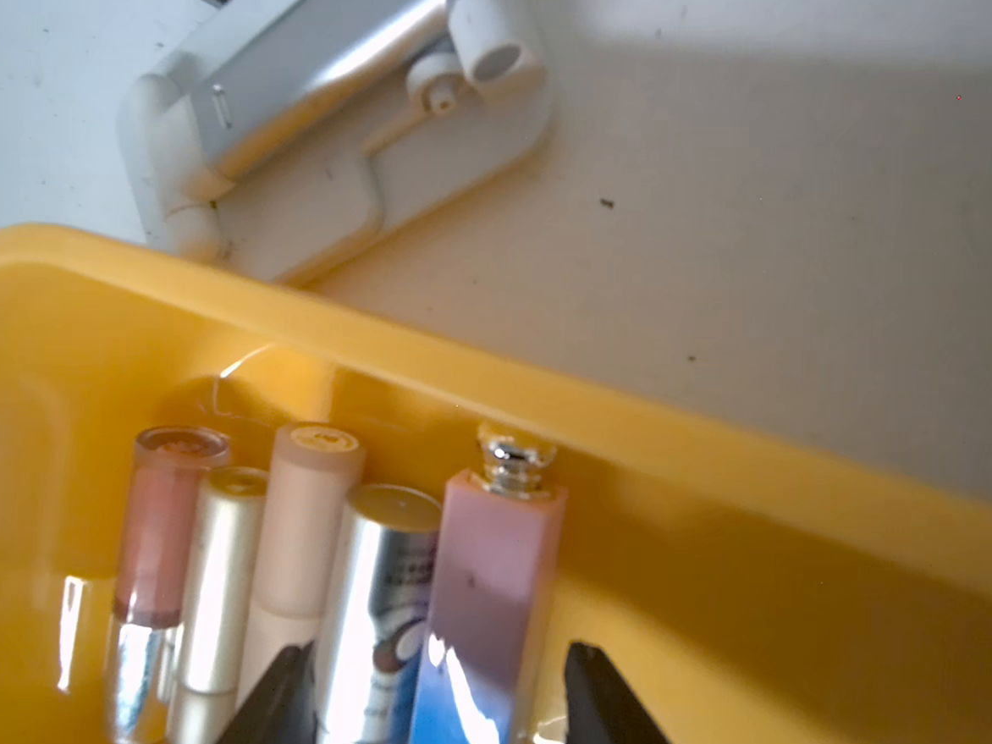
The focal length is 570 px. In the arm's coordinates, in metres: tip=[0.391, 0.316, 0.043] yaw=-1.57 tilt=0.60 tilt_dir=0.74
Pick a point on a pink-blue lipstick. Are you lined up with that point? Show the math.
Pink-blue lipstick: pixel (491, 580)
Going straight down, the gripper lands at: (454, 649)
Offset right in the picture ~ 0.007 m
Offset up in the picture ~ 0.013 m
Picture right, in the arm's axes = (cos(yaw), sin(yaw)) = (cos(-1.57), sin(-1.57)) = (0.001, -1.000)
Picture up, in the arm's axes = (-sin(yaw), cos(yaw)) = (1.000, 0.001)
Move = offset right * picture right + offset up * picture up = 0.007 * (0.001, -1.000) + 0.013 * (1.000, 0.001) = (0.013, -0.007) m
Target = tip + move = (0.391, 0.316) + (0.013, -0.007) = (0.404, 0.309) m
Distance to move = sqrt(0.013**2 + (-0.007)**2) = 0.015 m
Lined up (within 0.02 m)? 0.015 < 0.02, so yes
